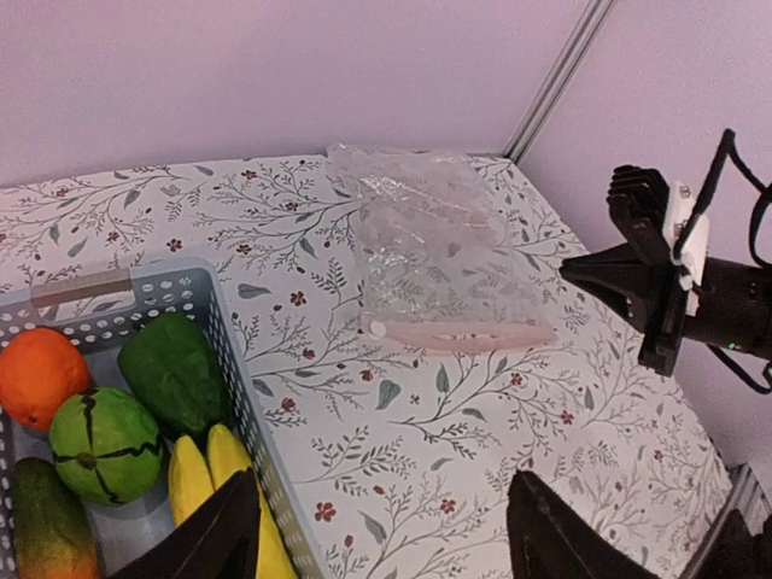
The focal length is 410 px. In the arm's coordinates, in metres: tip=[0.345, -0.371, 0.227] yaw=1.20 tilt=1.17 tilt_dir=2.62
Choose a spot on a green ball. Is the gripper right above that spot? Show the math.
Green ball: pixel (105, 440)
Where the gripper would land: (291, 536)
Gap right in the image ≈ -0.117 m
Gap up in the image ≈ 0.032 m
Image right, in the arm's axes = (cos(yaw), sin(yaw)) = (cos(1.20), sin(1.20)) = (0.362, 0.932)
Image up, in the arm's axes = (-sin(yaw), cos(yaw)) = (-0.932, 0.362)
Move = gap right × image right + gap up × image up = -0.117 × (0.362, 0.932) + 0.032 × (-0.932, 0.362) = (-0.072, -0.097) m
New position = tip + move = (0.345, -0.371) + (-0.072, -0.097) = (0.273, -0.468) m
Length of the move = √((-0.072)² + (-0.097)²) = 0.121 m
Lined up (within 0.02 m)? 0.121 ≥ 0.02, so no
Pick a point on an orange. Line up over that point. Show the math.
Orange: pixel (44, 368)
Where the gripper would land: (291, 536)
Gap right in the image ≈ -0.184 m
Gap up in the image ≈ 0.069 m
Image right, in the arm's axes = (cos(yaw), sin(yaw)) = (cos(1.20), sin(1.20)) = (0.362, 0.932)
Image up, in the arm's axes = (-sin(yaw), cos(yaw)) = (-0.932, 0.362)
Move = gap right × image right + gap up × image up = -0.184 × (0.362, 0.932) + 0.069 × (-0.932, 0.362) = (-0.131, -0.147) m
New position = tip + move = (0.345, -0.371) + (-0.131, -0.147) = (0.214, -0.518) m
Length of the move = √((-0.131)² + (-0.147)²) = 0.197 m
Lined up to begin with (within 0.02 m)? 0.197 ≥ 0.02, so no
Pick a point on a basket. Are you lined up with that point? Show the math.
Basket: pixel (183, 286)
Where the gripper would land: (291, 536)
Gap right in the image ≈ -0.104 m
Gap up in the image ≈ 0.165 m
Image right, in the arm's axes = (cos(yaw), sin(yaw)) = (cos(1.20), sin(1.20)) = (0.362, 0.932)
Image up, in the arm's axes = (-sin(yaw), cos(yaw)) = (-0.932, 0.362)
Move = gap right × image right + gap up × image up = -0.104 × (0.362, 0.932) + 0.165 × (-0.932, 0.362) = (-0.191, -0.037) m
New position = tip + move = (0.345, -0.371) + (-0.191, -0.037) = (0.154, -0.408) m
Length of the move = √((-0.191)² + (-0.037)²) = 0.195 m
Lined up (within 0.02 m)? 0.195 ≥ 0.02, so no
